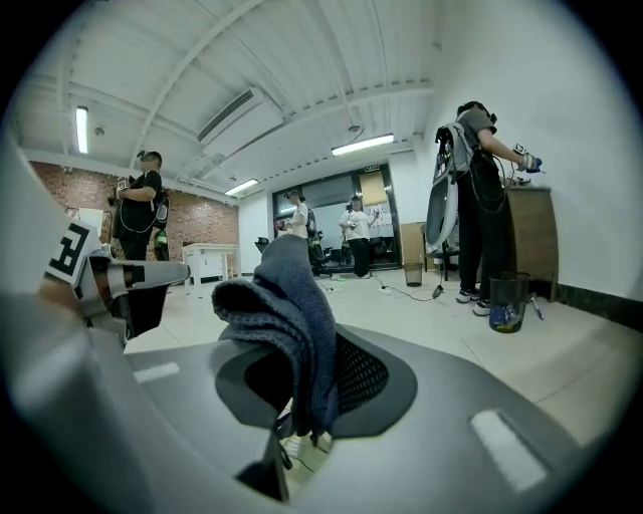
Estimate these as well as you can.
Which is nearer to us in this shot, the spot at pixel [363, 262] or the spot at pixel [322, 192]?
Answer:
The spot at pixel [363, 262]
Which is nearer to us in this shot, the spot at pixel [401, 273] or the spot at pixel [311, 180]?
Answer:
The spot at pixel [401, 273]
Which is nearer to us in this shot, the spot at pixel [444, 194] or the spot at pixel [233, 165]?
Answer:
The spot at pixel [444, 194]
